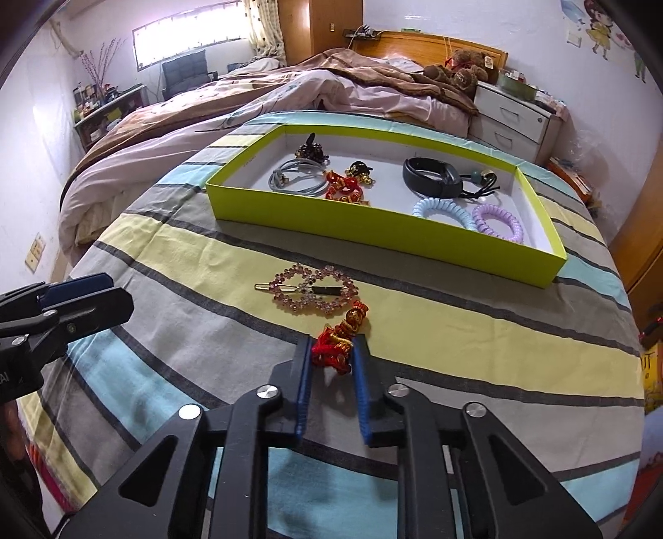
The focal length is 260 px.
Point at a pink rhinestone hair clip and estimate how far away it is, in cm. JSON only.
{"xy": [311, 292], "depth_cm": 14.4}
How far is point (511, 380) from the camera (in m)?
0.110
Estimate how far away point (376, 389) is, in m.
0.079
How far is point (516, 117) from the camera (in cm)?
73.3
